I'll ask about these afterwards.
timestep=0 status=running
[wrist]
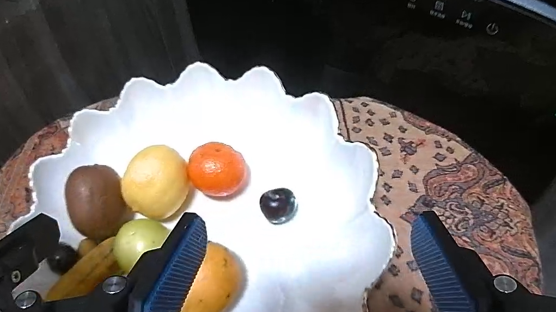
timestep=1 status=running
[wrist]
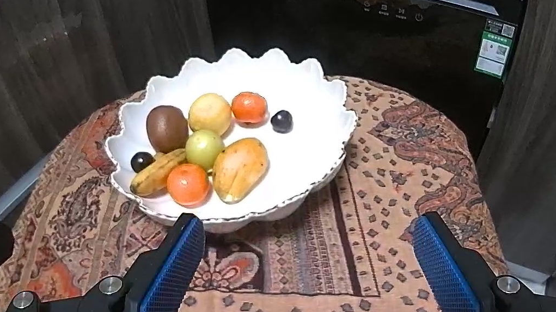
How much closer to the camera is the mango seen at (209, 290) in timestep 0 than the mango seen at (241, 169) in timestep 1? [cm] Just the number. 15.3
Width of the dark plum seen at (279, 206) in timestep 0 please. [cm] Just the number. 2.7
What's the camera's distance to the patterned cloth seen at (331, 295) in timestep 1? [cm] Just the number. 26.9
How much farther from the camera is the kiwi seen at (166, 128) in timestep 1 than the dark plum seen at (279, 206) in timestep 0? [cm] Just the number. 13.0
